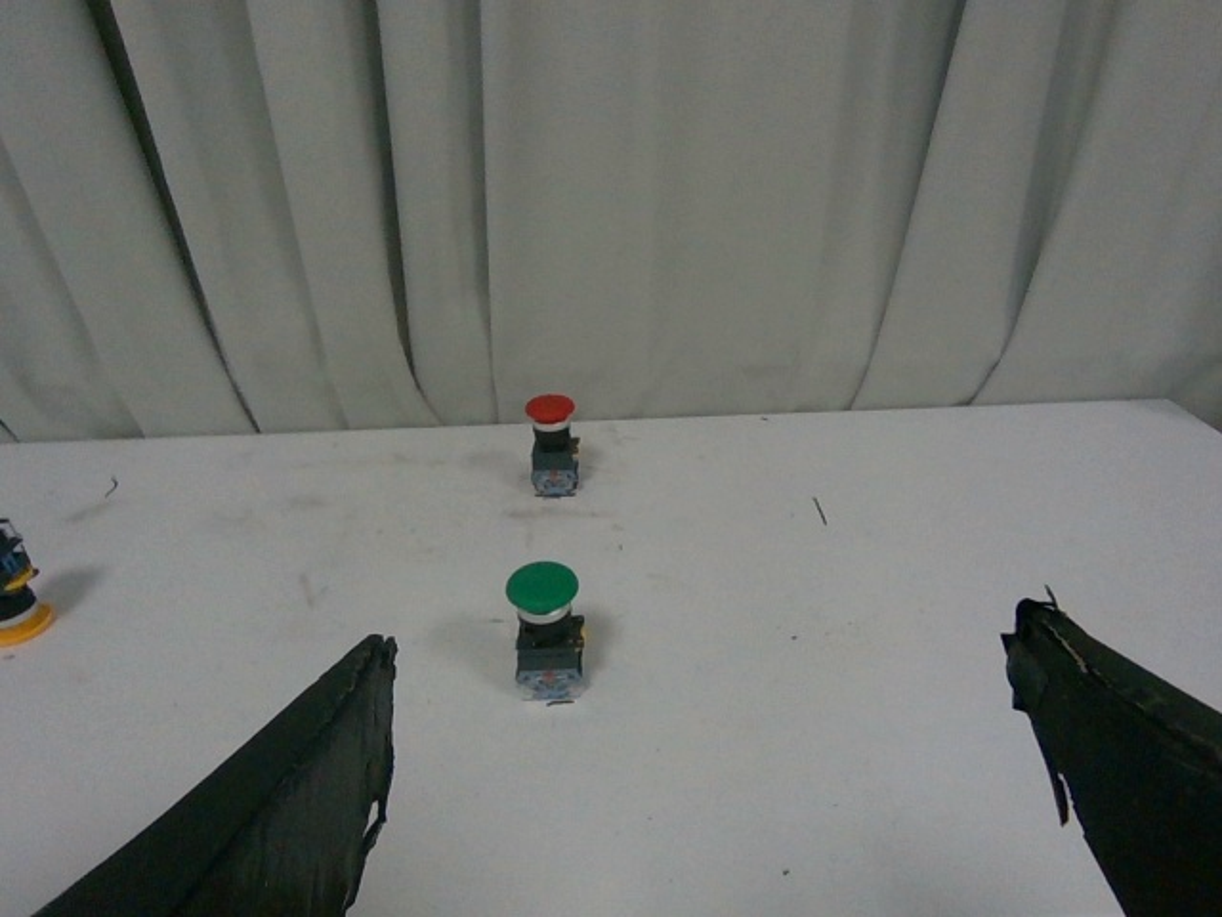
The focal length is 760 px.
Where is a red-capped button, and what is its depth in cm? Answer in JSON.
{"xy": [545, 409], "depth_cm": 58.5}
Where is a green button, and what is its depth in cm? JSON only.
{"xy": [541, 587], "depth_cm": 40.2}
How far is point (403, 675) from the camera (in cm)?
45.2
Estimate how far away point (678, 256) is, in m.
0.62
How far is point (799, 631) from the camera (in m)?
0.47
